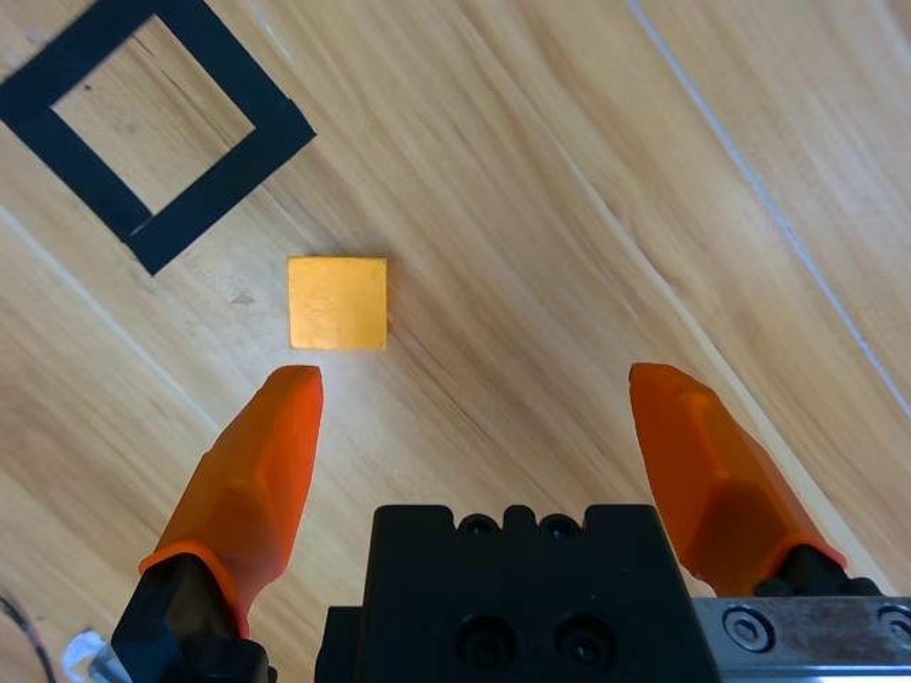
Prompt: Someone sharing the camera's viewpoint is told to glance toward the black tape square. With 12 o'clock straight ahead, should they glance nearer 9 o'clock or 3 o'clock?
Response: 9 o'clock

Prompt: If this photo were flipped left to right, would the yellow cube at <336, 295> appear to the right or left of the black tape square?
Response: left

